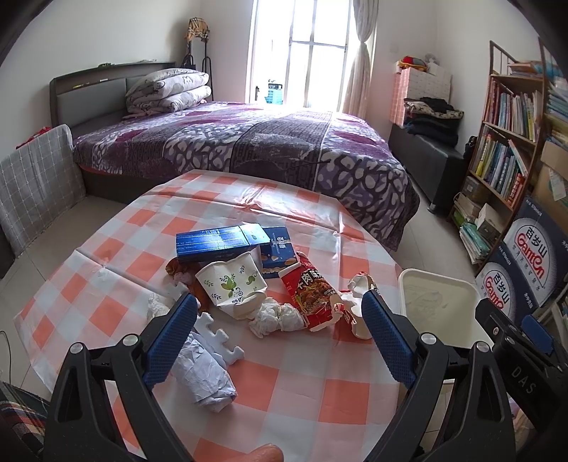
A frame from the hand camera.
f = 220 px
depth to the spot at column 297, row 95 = 2.243 meters
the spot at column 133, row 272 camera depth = 0.302 meters
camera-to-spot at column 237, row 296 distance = 0.271 meters
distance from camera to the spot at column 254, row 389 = 0.196 meters
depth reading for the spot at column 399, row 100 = 1.632 meters
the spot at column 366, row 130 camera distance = 0.997 meters
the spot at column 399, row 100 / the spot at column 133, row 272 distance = 2.407 meters
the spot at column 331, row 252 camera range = 0.384 meters
